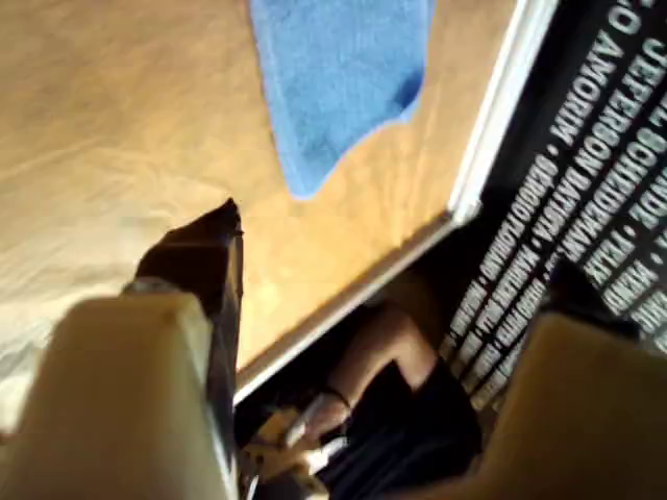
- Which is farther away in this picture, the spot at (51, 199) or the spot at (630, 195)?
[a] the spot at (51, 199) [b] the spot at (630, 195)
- b
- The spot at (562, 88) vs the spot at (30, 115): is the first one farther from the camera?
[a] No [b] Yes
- b
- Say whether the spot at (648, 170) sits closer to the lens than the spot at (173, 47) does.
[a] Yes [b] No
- b
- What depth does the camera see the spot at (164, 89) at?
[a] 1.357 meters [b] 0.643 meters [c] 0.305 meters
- c
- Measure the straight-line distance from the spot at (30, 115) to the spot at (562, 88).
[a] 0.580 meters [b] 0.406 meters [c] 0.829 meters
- a
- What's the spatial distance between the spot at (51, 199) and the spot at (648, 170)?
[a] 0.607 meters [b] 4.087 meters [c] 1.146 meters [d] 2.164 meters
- a
